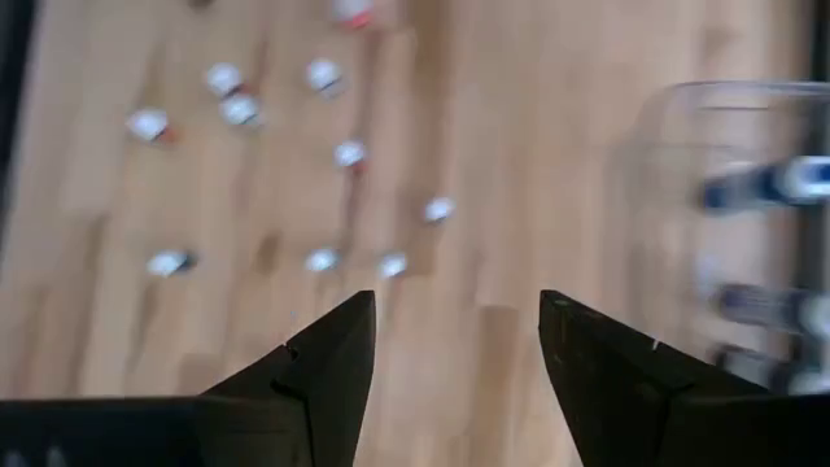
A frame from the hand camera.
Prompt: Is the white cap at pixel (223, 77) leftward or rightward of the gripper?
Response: left

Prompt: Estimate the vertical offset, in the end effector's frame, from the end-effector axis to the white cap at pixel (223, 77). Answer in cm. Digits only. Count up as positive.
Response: 5.7

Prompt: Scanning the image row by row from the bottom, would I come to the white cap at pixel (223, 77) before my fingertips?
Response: no

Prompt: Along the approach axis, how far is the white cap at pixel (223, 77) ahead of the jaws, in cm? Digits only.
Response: 28.8

